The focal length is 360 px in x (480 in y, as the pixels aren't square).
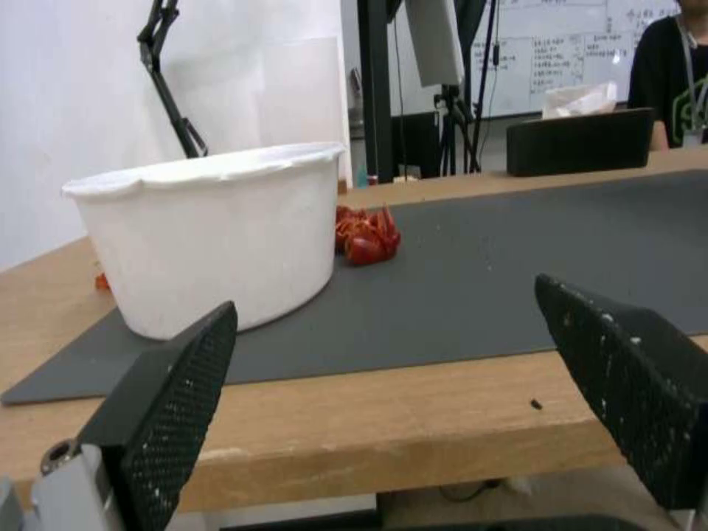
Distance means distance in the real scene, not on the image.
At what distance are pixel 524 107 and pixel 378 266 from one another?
2626 millimetres

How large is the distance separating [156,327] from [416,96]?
259.8cm

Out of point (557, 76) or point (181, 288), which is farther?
point (557, 76)

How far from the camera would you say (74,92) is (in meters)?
0.731

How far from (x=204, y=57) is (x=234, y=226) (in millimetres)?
631

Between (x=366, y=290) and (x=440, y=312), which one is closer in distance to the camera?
(x=440, y=312)

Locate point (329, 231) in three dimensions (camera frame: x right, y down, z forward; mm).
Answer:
(-21, -24, 311)

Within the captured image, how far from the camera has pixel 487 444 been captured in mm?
163

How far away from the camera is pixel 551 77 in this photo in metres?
2.481

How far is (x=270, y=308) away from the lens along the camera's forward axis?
272 millimetres

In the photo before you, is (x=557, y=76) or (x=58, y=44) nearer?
(x=58, y=44)

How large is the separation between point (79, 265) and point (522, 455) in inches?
22.08

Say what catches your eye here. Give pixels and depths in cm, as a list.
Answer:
- white bowl (214, 236): 23.3 cm

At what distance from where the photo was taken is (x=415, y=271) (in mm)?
331

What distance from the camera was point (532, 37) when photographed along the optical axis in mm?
2411

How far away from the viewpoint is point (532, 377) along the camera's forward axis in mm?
189

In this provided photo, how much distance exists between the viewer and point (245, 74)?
2.436 feet

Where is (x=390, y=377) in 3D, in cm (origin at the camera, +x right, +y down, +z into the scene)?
(2.1, 4.7, 20.5)
